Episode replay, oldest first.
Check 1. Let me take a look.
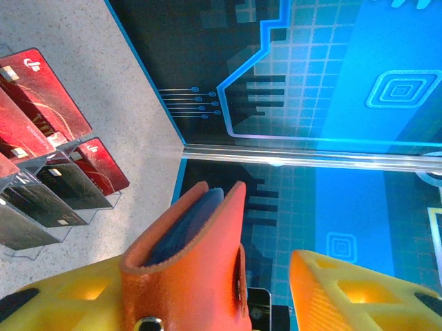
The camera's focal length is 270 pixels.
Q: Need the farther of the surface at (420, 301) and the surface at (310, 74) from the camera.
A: the surface at (310, 74)
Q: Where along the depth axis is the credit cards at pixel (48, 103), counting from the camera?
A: about 0.221 m
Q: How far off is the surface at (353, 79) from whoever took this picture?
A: about 0.549 m
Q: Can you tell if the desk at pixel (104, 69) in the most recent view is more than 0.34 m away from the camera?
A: yes
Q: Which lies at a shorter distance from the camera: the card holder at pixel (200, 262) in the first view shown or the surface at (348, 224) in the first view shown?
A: the card holder at pixel (200, 262) in the first view shown
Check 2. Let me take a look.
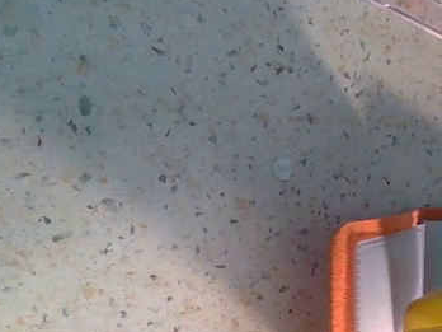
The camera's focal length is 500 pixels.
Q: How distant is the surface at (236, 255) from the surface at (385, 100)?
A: about 0.079 m
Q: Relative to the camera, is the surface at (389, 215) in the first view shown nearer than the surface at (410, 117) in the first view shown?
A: no
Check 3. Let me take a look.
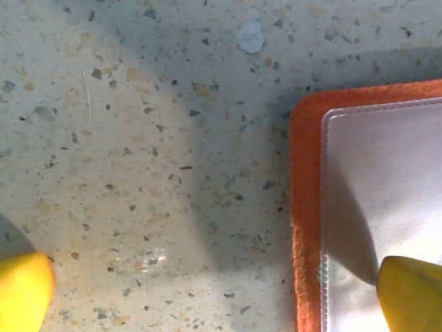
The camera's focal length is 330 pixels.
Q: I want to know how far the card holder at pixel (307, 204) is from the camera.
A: about 0.096 m
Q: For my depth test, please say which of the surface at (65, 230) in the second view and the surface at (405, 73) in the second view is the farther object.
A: the surface at (405, 73) in the second view
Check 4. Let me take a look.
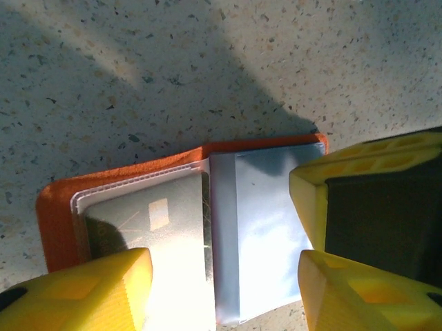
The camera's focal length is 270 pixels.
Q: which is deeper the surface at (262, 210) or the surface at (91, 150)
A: the surface at (262, 210)
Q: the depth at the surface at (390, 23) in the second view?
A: about 0.180 m
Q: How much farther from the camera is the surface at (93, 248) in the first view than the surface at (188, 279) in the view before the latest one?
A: 0.345 m
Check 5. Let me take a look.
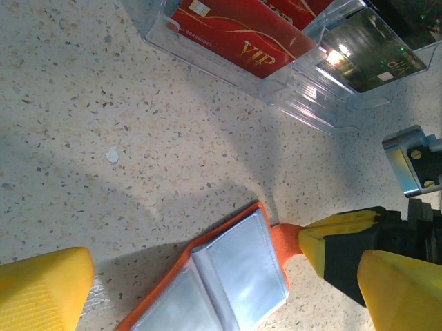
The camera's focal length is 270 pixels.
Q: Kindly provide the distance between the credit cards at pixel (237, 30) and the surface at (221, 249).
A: about 0.156 m
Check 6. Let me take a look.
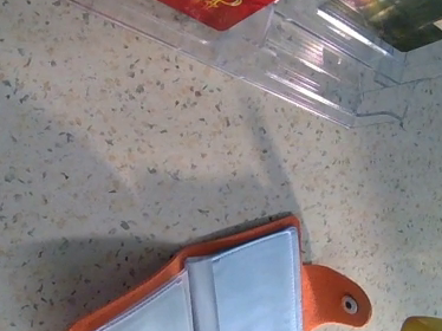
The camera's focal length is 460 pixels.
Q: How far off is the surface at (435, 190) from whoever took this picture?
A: about 0.328 m
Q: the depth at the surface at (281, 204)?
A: about 0.246 m
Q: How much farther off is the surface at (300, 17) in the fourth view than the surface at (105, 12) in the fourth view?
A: about 0.029 m
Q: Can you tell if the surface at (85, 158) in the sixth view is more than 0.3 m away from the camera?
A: no
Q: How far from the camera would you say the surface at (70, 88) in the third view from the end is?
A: about 0.107 m
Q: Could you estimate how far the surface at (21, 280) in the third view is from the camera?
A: about 0.080 m
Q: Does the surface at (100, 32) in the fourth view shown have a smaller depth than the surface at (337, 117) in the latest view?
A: yes
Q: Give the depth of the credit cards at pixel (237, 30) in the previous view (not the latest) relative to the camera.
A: about 0.172 m
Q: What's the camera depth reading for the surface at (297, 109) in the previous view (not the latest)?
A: about 0.242 m
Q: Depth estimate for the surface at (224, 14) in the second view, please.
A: about 0.160 m
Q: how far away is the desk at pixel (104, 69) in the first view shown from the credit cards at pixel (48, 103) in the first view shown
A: about 0.252 m
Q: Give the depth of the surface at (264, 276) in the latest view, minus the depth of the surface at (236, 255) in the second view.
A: 0.070 m
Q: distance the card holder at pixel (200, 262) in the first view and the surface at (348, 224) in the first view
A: about 0.774 m
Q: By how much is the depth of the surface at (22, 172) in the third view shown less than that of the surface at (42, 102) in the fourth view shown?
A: 0.020 m
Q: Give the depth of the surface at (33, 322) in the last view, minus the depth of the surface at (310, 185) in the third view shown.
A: 0.080 m
